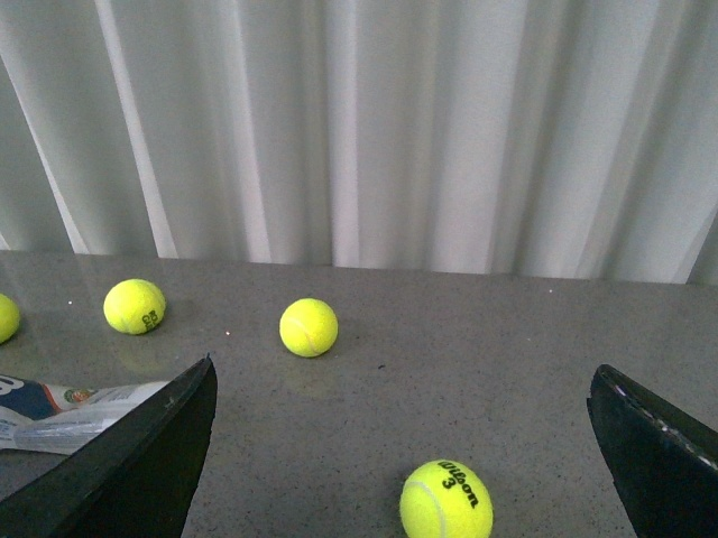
Left or right of the claw is the ball at (x=444, y=503)? Reply in plain English.
Answer: Right, as far as I can tell.
Along the tool's pointing axis, how far past the tip is the ball at (x=444, y=503)? Reply in plain English.
Answer: 107 mm in the pointing direction.
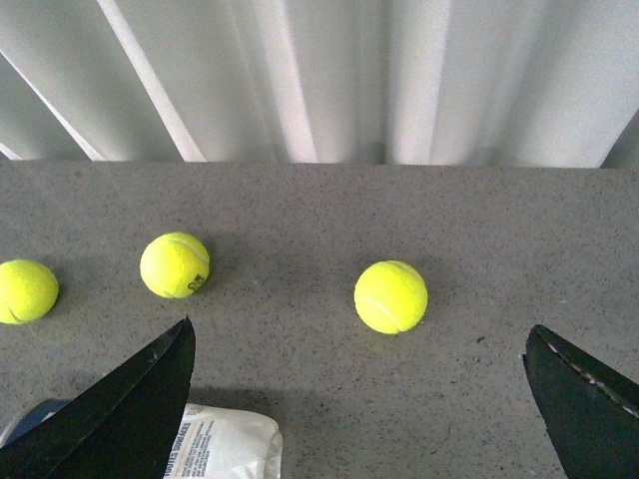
Left or right of the claw is the ball at (x=391, y=293)? Reply in plain English.
Answer: Right, as far as I can tell.
Along the tool's pointing axis, how far past the tip is the ball at (x=391, y=293)? Reply in plain English.
Answer: 199 mm in the pointing direction.
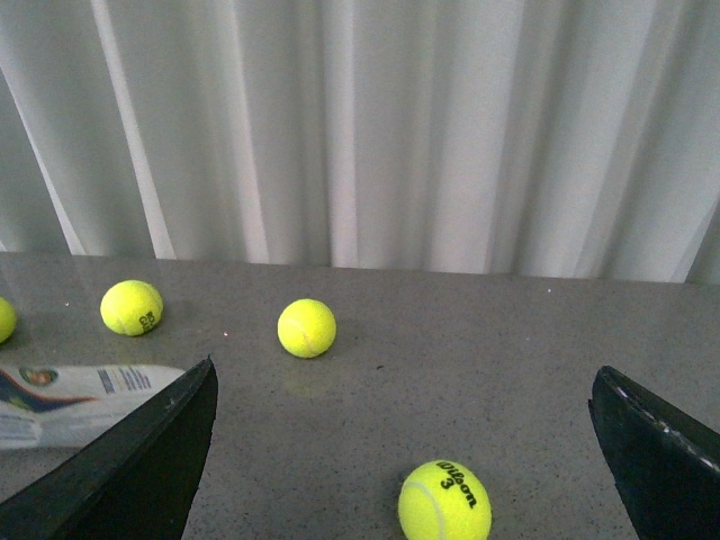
Left or right of the claw is the ball at (x=443, y=503)? Reply in plain English.
Answer: Right, as far as I can tell.
Along the tool's pointing axis, how far past the tip is the ball at (x=443, y=503)? Reply in plain English.
Answer: 108 mm in the pointing direction.
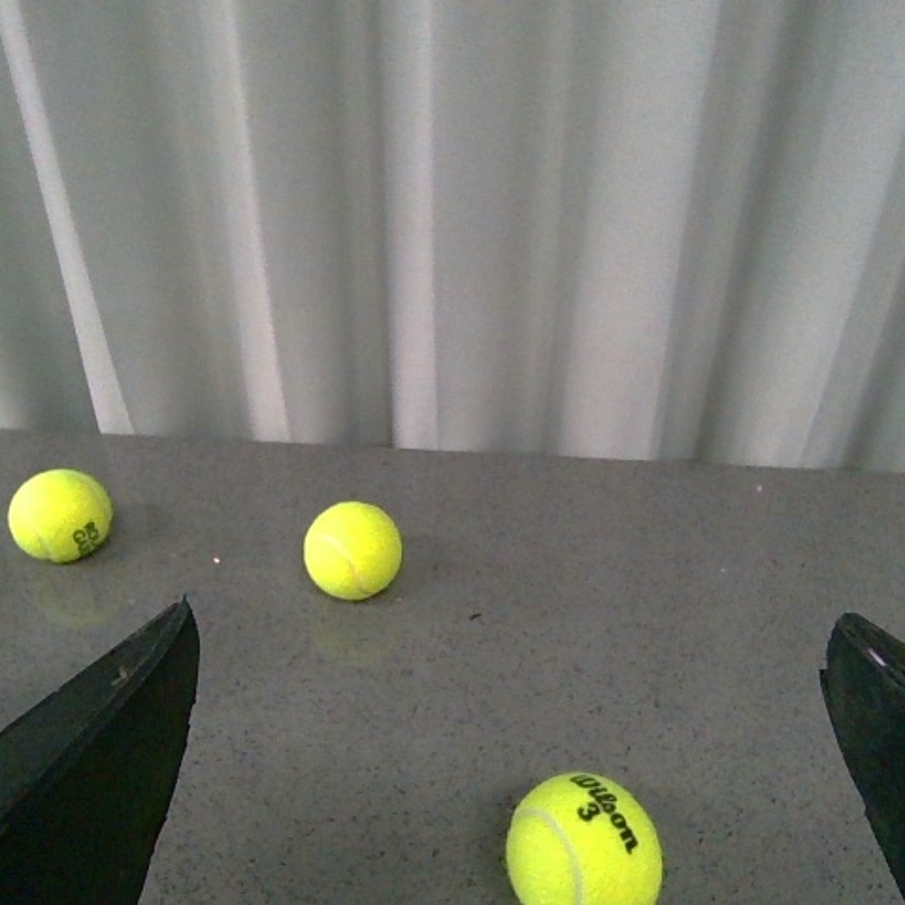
Left or right of the claw is the ball at (x=581, y=847)? Reply in plain English.
Answer: Right, as far as I can tell.
Along the tool's pointing axis, how far past the tip is the ball at (x=581, y=847)? Reply in plain English.
Answer: 106 mm in the pointing direction.
